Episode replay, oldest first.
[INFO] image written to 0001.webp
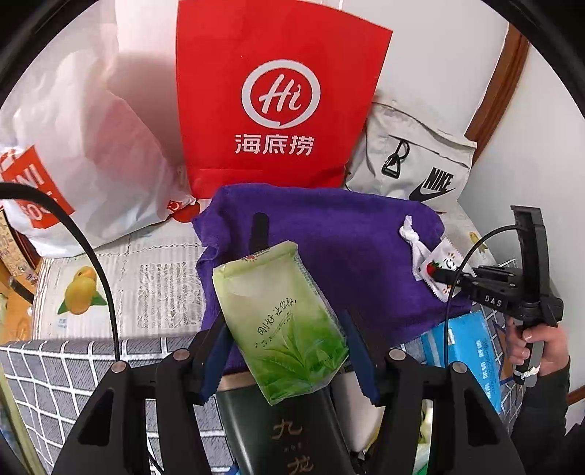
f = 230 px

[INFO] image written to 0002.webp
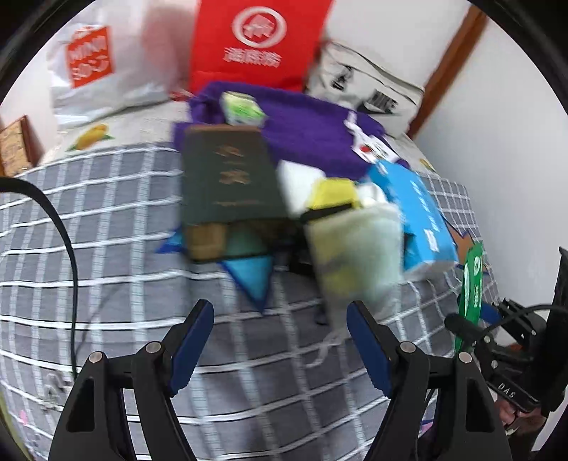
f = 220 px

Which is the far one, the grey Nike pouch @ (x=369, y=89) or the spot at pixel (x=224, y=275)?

grey Nike pouch @ (x=369, y=89)

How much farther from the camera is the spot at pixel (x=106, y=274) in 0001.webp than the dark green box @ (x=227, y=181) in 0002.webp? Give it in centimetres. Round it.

5

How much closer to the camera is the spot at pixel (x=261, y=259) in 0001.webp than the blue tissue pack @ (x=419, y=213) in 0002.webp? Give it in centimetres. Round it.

10

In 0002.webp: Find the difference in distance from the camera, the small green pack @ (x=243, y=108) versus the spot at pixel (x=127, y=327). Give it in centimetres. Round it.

14

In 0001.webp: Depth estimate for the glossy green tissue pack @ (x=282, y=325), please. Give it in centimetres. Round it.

10

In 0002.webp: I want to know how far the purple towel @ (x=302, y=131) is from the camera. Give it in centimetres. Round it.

32

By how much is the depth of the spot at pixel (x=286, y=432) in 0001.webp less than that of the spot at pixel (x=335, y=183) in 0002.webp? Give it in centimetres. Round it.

7

